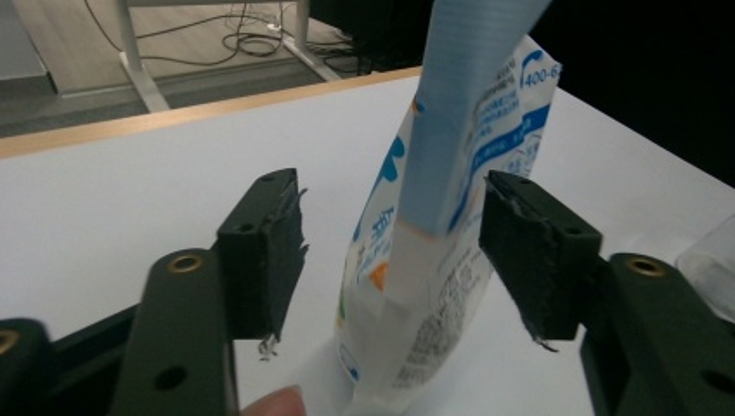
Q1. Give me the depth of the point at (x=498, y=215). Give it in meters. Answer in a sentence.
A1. The distance from the camera to the point at (x=498, y=215) is 0.098 meters.

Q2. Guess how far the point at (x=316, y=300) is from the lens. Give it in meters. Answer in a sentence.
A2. The point at (x=316, y=300) is at a depth of 0.225 meters.

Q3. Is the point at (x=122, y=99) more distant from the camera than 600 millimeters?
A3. Yes

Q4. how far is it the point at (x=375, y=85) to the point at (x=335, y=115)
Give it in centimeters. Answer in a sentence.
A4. A string stretched from the point at (x=375, y=85) to the point at (x=335, y=115) would measure 8.7 centimeters.

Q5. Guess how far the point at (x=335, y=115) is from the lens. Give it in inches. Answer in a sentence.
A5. In this image, the depth of the point at (x=335, y=115) is roughly 14.7 inches.

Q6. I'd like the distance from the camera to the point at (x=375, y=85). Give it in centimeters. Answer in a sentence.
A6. The camera is separated from the point at (x=375, y=85) by 43.1 centimeters.

